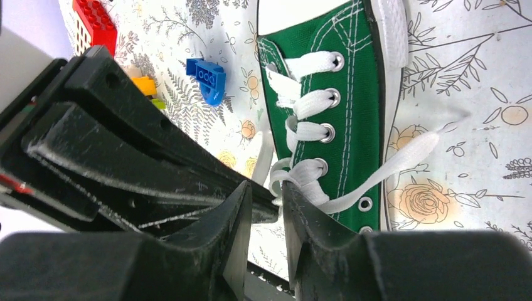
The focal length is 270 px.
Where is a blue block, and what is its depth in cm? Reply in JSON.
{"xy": [207, 72], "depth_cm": 24.1}
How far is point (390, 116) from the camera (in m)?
0.15
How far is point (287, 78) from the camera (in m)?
0.15
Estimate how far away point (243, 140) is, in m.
0.26
